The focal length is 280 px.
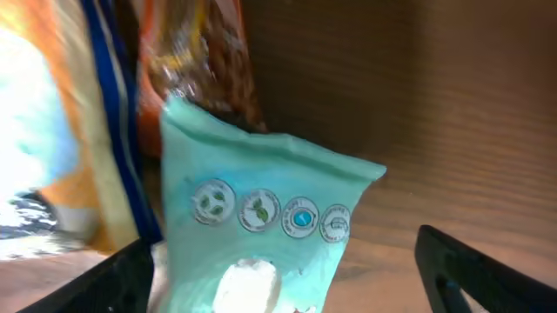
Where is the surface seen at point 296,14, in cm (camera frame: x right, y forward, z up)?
(0.9, 11.8, 5.9)

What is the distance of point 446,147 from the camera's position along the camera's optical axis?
5.44 inches

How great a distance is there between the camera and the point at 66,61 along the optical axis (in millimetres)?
78

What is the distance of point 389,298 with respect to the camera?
146 mm

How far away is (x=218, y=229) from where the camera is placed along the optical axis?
9.6cm

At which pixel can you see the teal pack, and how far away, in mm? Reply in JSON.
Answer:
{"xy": [260, 235], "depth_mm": 98}

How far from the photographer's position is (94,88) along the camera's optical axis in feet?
0.27

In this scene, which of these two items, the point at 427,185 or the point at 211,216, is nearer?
the point at 211,216

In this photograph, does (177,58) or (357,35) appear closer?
(177,58)

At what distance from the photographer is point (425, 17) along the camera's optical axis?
5.00 inches

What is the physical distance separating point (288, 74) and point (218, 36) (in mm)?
40

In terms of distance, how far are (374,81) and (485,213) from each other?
9.4cm

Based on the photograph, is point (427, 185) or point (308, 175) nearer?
point (308, 175)

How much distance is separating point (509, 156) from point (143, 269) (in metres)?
0.18

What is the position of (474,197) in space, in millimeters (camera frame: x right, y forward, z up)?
(103, 145, -22)

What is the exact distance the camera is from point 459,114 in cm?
13.7

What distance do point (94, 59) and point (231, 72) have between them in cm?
4.0

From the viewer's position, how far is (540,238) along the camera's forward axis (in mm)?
155
